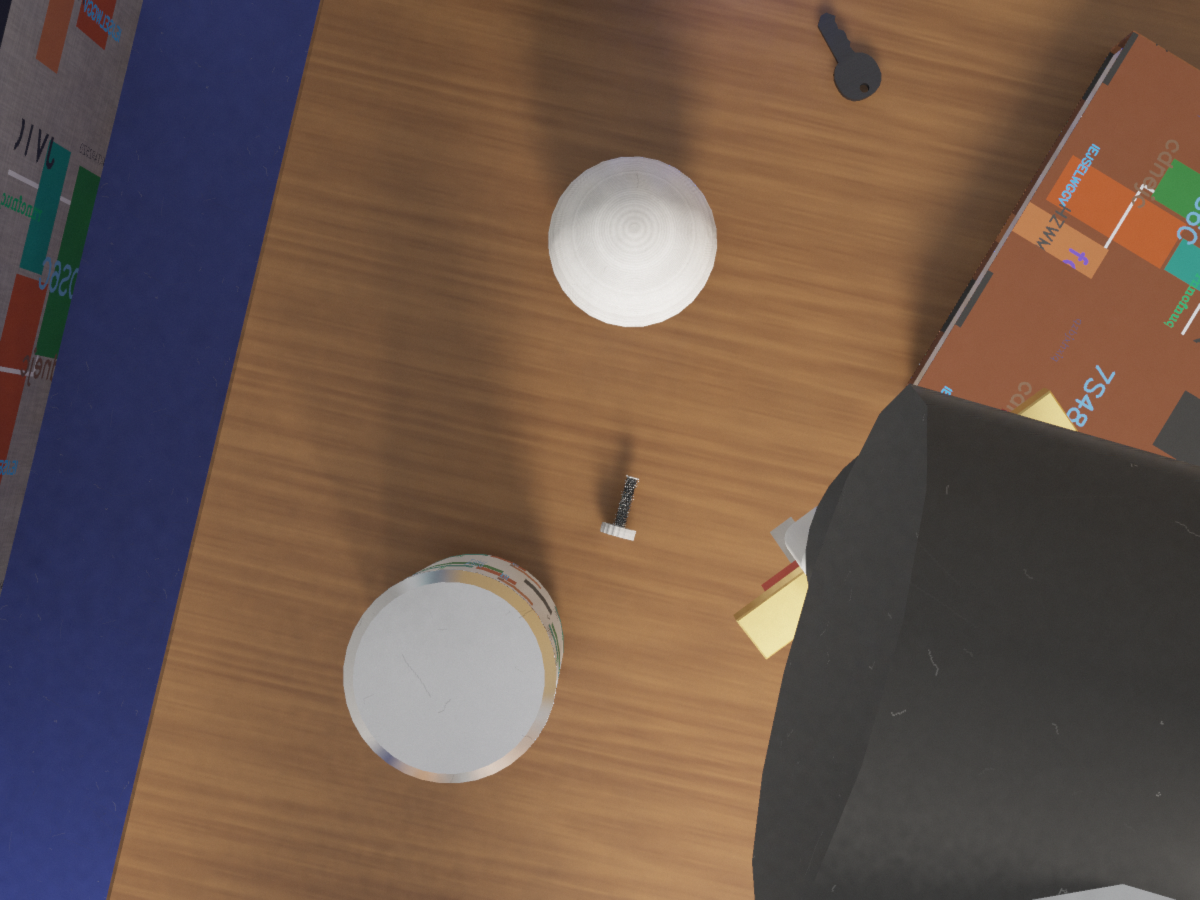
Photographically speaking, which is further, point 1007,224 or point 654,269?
point 1007,224

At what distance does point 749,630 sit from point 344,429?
0.828 ft

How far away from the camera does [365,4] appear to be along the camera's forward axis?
2.092ft

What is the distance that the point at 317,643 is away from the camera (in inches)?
24.95

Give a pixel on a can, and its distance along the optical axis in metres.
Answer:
[455,668], 0.524 metres

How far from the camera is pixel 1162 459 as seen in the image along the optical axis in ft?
0.926

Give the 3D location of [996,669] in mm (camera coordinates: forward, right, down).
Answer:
(236, 62, 34)

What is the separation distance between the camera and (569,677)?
2.078 feet

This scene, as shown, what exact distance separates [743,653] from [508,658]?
14.3cm

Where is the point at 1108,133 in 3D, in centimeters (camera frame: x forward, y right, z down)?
(60.9, 20.4, -12.7)

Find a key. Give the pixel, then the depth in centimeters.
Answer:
(849,63), 63.4 centimeters

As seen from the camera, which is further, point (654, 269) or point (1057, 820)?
point (654, 269)

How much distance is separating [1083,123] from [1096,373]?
100mm

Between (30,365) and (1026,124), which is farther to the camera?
(30,365)

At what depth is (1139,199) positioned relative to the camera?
23.98 inches

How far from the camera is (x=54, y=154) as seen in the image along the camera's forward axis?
4.092ft

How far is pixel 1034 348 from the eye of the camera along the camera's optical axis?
608mm

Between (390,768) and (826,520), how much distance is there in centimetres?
30.4

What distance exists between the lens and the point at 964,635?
0.237 metres
